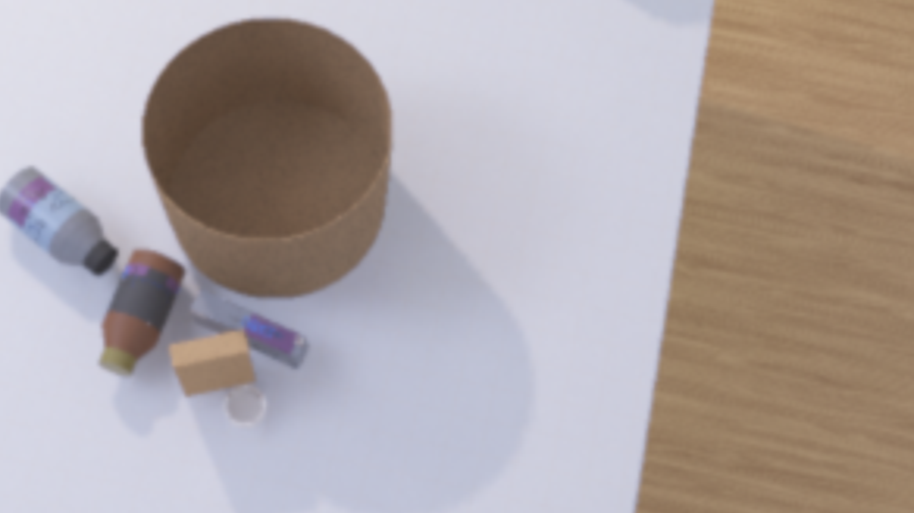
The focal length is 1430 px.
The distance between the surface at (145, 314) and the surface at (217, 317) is 58 mm.
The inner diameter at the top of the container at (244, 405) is 30 mm.
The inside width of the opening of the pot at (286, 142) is 198 mm.
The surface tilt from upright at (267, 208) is 90°.
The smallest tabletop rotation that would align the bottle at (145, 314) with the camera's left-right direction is 73°.
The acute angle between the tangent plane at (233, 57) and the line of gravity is 2°.
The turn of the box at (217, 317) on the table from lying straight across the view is 24°.
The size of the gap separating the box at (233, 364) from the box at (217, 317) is 9 mm.
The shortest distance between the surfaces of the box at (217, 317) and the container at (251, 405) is 32 mm.
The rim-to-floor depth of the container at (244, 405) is 12 mm.
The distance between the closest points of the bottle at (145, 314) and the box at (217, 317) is 18 mm.
